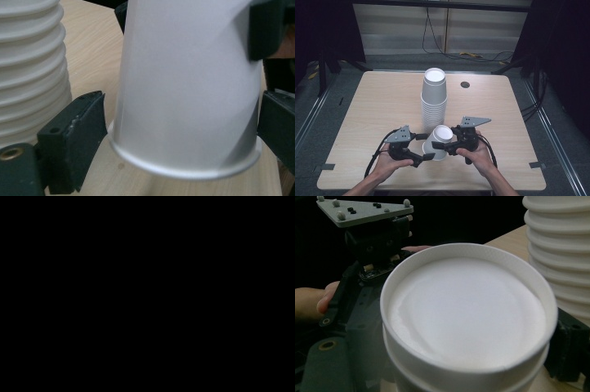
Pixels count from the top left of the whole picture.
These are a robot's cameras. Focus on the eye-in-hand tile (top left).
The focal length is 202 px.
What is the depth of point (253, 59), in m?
0.08
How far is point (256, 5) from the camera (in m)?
0.07
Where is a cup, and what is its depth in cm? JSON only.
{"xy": [188, 79], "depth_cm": 7.9}
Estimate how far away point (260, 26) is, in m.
0.07
